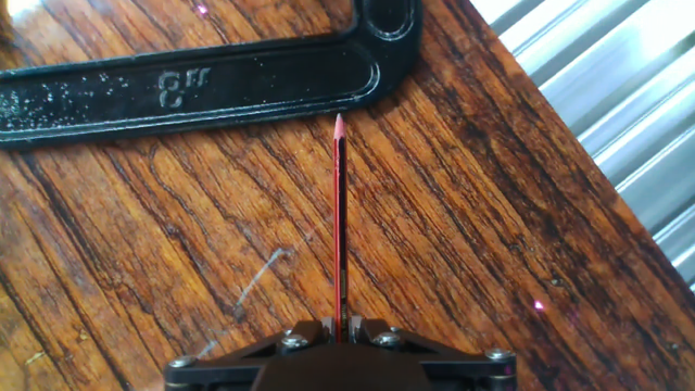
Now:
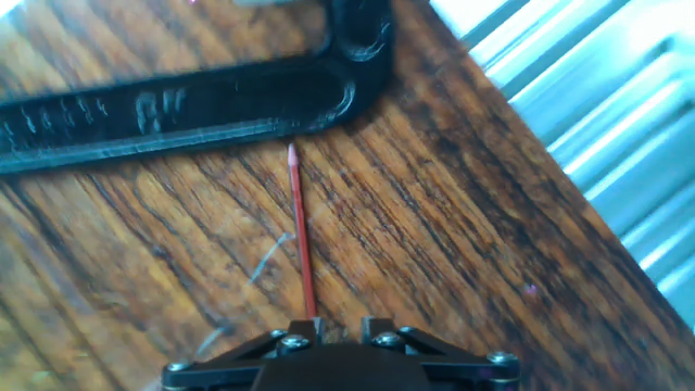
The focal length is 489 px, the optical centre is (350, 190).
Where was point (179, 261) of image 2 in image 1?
[193, 241]
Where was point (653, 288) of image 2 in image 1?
[684, 286]
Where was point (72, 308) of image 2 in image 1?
[75, 287]
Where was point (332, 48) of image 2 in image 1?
[360, 28]
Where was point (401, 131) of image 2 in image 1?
[427, 116]
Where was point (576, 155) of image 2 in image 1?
[605, 146]
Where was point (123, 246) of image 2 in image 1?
[135, 223]
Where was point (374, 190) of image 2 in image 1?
[397, 175]
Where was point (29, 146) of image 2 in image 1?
[47, 117]
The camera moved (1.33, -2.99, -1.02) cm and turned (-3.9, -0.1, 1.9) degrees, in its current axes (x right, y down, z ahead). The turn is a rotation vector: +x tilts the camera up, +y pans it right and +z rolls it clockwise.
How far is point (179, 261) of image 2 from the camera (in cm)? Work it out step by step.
In image 1: (193, 241)
Lens distortion: small
Without the rotation = (193, 241) rotated by (3.9, 0.1, -1.9) degrees = (196, 213)
Disparity in y = 213 − 261 = -48 px
Pixels from centre = 213 − 190 = 23 px
Depth = (focal length × move down − pixels from centre × move ahead) / disparity = (489 × (-2.99) − 23 × (-1.02)) / (-48) = (-1462.11 − (-23.46)) / (-48) = -1438.65 / (-48) = 30.0 cm
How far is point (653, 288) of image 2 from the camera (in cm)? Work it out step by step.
In image 1: (684, 286)
Lens distortion: small
Without the rotation = (684, 286) rotated by (3.9, 0.1, -1.9) degrees = (684, 241)
Disparity in y = 241 − 288 = -47 px
Pixels from centre = 241 − 190 = 51 px
Depth = (focal length × move down − pixels from centre × move ahead) / disparity = (489 × (-2.99) − 51 × (-1.02)) / (-47) = (-1462.11 − (-52.02)) / (-47) = -1410.09 / (-47) = 30.0 cm
